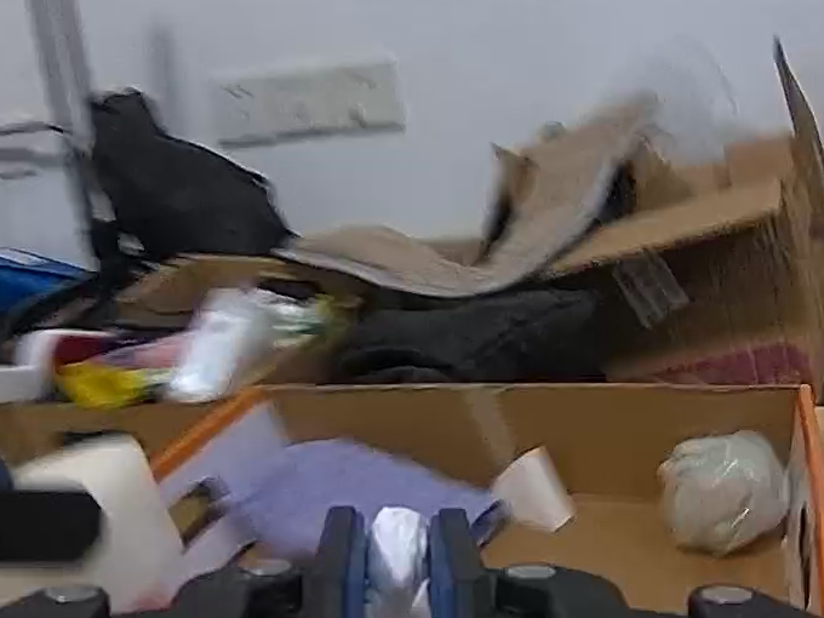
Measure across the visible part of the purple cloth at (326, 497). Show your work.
Actual size ≈ 12.9 cm
Opposite edges: (229, 507), (464, 484)
Size in pixels = √((464 − 229)² + (507 − 484)²) = 236 px
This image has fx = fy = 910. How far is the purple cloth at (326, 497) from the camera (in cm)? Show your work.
Distance from the camera = focal length × actual size / size in pixels = 910 × 12.9 / 236 = 49.7 cm
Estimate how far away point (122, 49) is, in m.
1.167
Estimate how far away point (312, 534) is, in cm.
45.9
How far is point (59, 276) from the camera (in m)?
1.210
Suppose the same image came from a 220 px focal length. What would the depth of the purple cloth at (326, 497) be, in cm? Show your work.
Distance from the camera = focal length × actual size / size in pixels = 220 × 12.9 / 236 = 12.0 cm
